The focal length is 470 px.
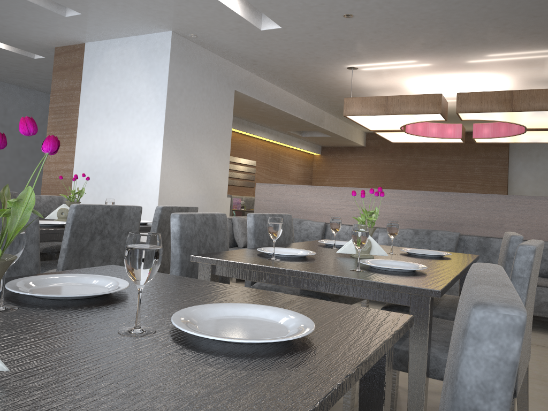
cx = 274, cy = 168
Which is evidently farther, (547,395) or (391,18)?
(391,18)

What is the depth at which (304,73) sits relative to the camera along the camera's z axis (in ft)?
20.4

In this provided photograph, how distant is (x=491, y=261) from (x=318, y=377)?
4.02 m

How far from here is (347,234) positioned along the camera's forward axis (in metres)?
4.72

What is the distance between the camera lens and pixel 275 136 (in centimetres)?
934

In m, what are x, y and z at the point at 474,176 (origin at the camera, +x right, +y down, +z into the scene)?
(4.17, 0.17, 9.81)

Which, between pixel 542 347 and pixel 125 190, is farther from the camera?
pixel 125 190

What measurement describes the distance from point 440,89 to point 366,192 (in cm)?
256

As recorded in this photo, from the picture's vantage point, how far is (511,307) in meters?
0.39

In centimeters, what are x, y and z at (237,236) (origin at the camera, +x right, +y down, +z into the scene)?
(-35, 67, 463)

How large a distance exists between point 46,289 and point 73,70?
5232 mm

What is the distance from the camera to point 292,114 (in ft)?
24.6

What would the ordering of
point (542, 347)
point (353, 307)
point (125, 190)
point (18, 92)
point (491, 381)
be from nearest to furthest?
point (491, 381)
point (353, 307)
point (542, 347)
point (125, 190)
point (18, 92)

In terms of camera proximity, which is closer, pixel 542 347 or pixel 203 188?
pixel 542 347

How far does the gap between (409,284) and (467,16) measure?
137 inches

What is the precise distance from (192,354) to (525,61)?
5531 mm

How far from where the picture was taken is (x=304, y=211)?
5148 mm

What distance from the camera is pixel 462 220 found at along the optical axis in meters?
4.40

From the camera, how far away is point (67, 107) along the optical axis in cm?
555

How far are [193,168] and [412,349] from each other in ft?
14.0

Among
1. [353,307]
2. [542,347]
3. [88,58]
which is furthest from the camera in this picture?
[88,58]

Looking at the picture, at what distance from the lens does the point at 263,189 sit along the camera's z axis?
5.41m

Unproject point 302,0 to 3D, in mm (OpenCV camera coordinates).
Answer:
(235, -1400, 3956)
